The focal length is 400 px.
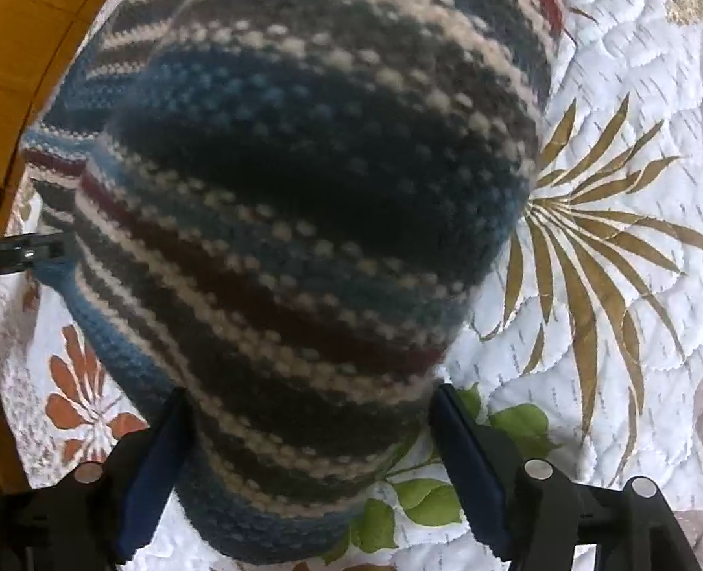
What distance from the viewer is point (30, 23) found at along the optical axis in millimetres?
891

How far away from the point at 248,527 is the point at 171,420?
1.61 inches

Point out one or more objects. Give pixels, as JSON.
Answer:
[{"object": "quilt", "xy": [702, 169]}]

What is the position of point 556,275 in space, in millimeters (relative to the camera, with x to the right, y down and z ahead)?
(59, -3, 104)

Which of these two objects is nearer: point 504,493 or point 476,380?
point 504,493

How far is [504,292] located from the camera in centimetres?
11.1

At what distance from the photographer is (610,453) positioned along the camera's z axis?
0.287ft

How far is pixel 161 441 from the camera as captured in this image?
0.086 meters

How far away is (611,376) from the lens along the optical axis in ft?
0.299

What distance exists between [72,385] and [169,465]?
0.701 feet

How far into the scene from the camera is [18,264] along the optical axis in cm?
16.7

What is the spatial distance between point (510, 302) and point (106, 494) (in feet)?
0.376

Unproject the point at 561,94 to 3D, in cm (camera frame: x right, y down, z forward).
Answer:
(7.0, -6.2, 10.7)

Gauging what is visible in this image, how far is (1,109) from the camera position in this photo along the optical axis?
94.6cm

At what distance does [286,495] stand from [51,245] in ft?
0.627

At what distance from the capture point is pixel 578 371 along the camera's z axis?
0.097m

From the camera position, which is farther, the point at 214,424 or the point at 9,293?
the point at 9,293

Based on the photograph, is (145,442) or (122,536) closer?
(122,536)
